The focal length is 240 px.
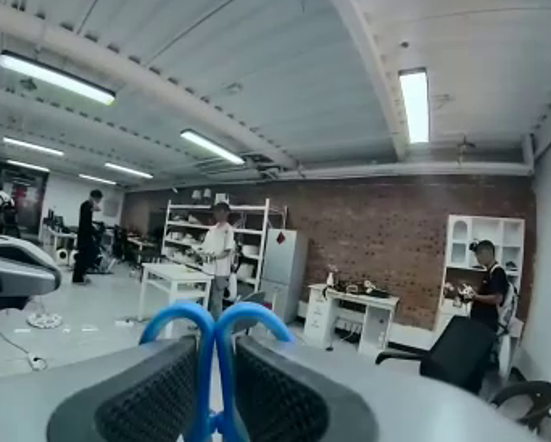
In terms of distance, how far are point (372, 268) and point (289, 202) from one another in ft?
6.74

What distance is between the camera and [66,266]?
14.746ft

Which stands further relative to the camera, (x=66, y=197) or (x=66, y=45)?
(x=66, y=197)

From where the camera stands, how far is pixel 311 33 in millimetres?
1827

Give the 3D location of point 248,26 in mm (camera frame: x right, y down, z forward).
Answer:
(-145, -1654, 1762)

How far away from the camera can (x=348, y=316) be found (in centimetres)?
412.9

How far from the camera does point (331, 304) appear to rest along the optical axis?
3.84m

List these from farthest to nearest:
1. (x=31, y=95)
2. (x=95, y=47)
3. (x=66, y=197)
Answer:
1. (x=66, y=197)
2. (x=31, y=95)
3. (x=95, y=47)

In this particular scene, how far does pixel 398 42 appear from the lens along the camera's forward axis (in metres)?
1.80

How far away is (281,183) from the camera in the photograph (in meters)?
5.27

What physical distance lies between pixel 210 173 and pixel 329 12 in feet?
14.81

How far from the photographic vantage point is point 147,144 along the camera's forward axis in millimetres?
4487

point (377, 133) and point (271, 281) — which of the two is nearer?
point (377, 133)

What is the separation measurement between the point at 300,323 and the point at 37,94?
19.703 ft

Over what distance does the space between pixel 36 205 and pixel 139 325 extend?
190.80 inches

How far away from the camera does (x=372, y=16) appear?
5.196 ft

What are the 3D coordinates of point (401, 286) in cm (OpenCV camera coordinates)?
(204.5, 102.0, 382.1)

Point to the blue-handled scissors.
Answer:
(208,400)
